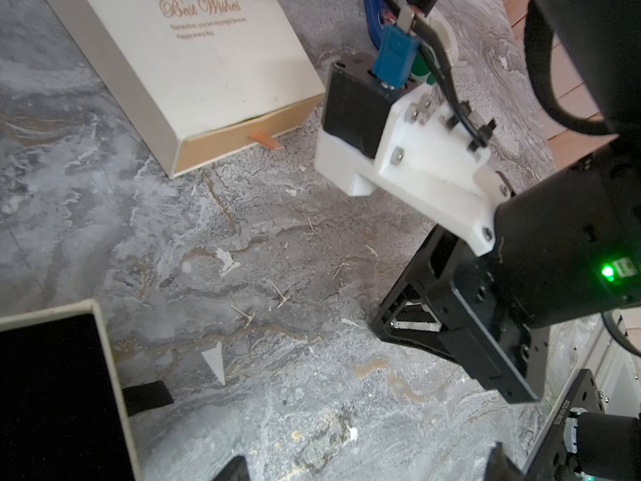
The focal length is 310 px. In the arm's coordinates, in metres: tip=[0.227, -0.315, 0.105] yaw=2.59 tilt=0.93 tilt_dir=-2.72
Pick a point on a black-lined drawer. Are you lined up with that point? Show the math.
Black-lined drawer: at (34, 437)
Spot straight below the gripper: (264, 427)
Offset right in the picture ≈ -0.084 m
Offset up in the picture ≈ 0.006 m, after correcting for the viewing angle (in raw pixels, the point is below the landing spot)
Picture right, in the arm's axes = (cos(yaw), sin(yaw)) = (cos(2.59), sin(2.59)) = (-0.852, 0.524)
Picture up, in the arm's axes = (-sin(yaw), cos(yaw)) = (-0.524, -0.852)
Move = offset right × picture right + offset up × picture up = -0.084 × (-0.852, 0.524) + 0.006 × (-0.524, -0.852) = (0.068, -0.049) m
New position = tip + move = (0.227, -0.315) + (0.068, -0.049) = (0.295, -0.364) m
Distance to move = √(0.068² + (-0.049)²) = 0.084 m
Lined up (within 0.02 m)? 0.084 ≥ 0.02, so no
